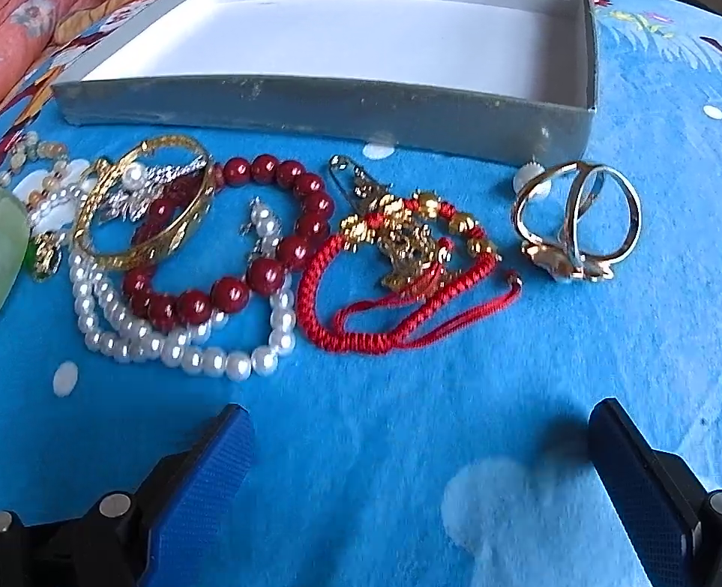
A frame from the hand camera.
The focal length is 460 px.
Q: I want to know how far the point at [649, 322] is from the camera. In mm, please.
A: 124
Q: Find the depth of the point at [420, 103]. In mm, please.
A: 155
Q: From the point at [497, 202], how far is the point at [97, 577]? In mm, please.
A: 158
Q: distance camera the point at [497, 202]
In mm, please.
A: 158
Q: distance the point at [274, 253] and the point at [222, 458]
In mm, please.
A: 72
